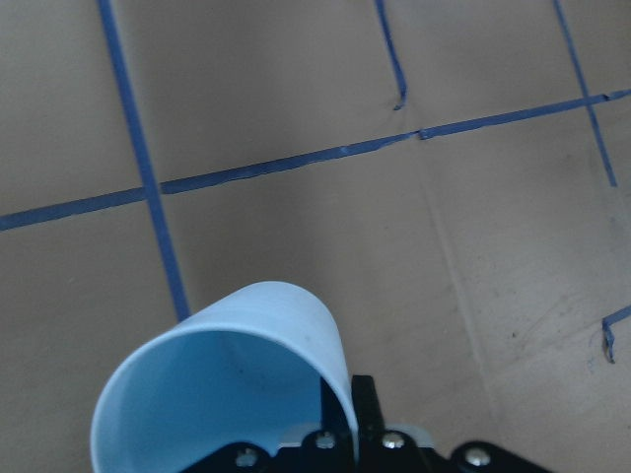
Given the spot at pixel <282, 253> and the spot at pixel <456, 238>, the farther one from the lens is the spot at pixel <456, 238>.
The real-world distance between the spot at pixel <345, 101> and the spot at pixel <11, 163> is approximately 27.0 cm.
In this photo, of the spot at pixel <11, 163> and the spot at pixel <345, 101>, the more distant one is the spot at pixel <345, 101>.
Straight-line distance, the spot at pixel <31, 219> to the spot at pixel <52, 370>: 10.5 cm.
From where the picture was taken, the spot at pixel <31, 219> is about 31.7 cm away.
Going straight from the spot at pixel <282, 253> to the spot at pixel <456, 238> covers 17.5 cm.
